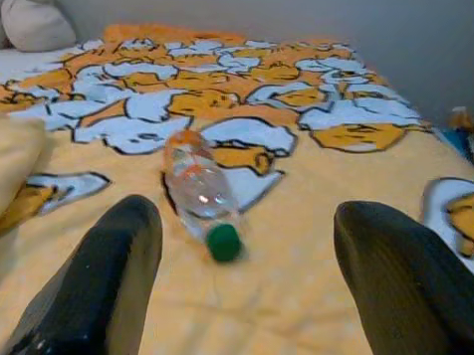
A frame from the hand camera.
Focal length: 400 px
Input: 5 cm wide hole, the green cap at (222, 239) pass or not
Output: yes
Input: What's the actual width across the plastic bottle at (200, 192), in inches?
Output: around 2.2 in
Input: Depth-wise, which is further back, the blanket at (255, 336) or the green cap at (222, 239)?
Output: the green cap
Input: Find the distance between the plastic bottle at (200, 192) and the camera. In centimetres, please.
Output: around 40.1 cm
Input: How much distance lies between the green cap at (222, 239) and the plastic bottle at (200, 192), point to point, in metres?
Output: around 0.076 m
